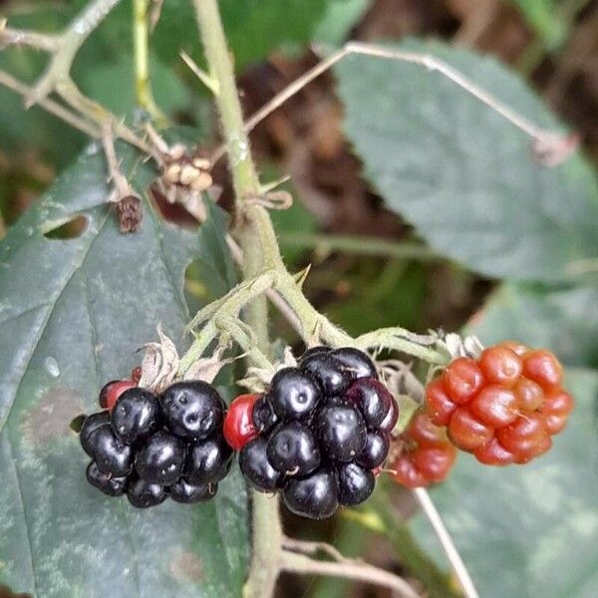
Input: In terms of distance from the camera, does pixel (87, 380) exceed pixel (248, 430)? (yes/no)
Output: yes
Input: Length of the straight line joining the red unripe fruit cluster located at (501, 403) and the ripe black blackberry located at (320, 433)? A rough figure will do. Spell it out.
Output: one inch
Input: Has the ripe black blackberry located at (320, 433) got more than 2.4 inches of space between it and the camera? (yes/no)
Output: yes
